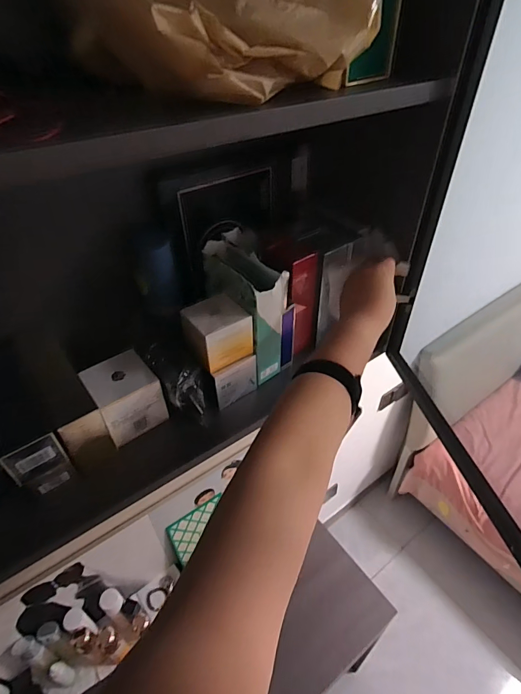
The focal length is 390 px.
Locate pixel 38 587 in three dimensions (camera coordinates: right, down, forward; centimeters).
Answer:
(-49.4, 53.7, 86.3)

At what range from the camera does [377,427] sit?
1837 millimetres

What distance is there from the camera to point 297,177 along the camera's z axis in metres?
0.619

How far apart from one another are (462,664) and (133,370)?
2048 millimetres

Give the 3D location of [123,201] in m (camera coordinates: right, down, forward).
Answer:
(-0.195, -0.207, 0.551)

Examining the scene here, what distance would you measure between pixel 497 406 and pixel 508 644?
102.2cm

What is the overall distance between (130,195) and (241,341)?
0.267m

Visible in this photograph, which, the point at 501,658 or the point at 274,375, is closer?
the point at 274,375

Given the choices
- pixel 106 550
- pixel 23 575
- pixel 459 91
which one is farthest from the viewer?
pixel 106 550

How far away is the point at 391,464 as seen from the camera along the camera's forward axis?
80.07 inches

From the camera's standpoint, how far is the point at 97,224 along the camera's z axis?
538 mm

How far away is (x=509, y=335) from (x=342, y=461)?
1029 mm

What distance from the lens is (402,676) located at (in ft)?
5.368

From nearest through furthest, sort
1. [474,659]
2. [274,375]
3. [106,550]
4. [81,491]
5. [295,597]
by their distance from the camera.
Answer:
[81,491]
[274,375]
[106,550]
[295,597]
[474,659]

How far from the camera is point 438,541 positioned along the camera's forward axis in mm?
1871

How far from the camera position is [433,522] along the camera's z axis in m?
1.934

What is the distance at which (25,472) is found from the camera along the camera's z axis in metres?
0.413

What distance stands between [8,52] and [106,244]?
0.253 meters

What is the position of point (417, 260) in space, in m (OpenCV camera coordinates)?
(0.215, -0.119, 0.530)

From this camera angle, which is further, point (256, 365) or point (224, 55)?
point (256, 365)

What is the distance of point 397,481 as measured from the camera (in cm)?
206.4

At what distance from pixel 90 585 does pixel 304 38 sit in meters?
1.158

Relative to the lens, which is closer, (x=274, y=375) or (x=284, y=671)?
(x=274, y=375)
